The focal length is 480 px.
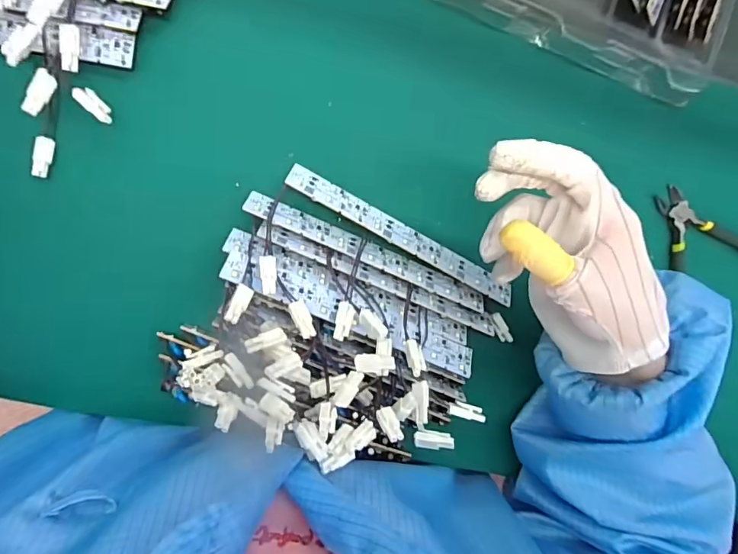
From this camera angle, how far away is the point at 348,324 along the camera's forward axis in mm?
329

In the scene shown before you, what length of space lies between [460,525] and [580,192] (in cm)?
23.9

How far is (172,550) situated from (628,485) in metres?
0.30

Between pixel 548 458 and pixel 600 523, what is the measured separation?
0.06m

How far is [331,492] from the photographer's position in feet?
0.91

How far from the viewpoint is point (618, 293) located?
26.3 cm

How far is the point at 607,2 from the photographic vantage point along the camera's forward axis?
36.9 cm

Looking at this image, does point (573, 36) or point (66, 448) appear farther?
point (573, 36)

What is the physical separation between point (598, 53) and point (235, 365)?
346 millimetres

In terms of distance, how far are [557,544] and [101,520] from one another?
29.9 cm

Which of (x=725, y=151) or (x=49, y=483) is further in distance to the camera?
(x=725, y=151)

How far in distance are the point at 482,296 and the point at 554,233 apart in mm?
97

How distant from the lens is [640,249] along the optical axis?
0.26 m

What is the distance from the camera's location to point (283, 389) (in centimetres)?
31.4

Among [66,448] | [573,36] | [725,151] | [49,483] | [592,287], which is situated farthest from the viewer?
[725,151]

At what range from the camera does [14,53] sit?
0.27 m

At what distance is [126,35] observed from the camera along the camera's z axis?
0.32 m

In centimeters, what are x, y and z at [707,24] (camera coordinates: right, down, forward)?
(25.5, -19.1, 36.4)

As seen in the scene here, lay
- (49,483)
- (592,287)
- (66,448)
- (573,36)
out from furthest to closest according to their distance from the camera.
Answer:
(573,36), (66,448), (49,483), (592,287)

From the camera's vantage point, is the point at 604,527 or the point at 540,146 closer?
the point at 540,146

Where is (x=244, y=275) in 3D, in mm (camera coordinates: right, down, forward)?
(-83, -1, 321)

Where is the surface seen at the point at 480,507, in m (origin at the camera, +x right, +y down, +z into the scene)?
(0.087, 0.180, 0.376)

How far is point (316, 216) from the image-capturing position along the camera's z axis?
0.36m
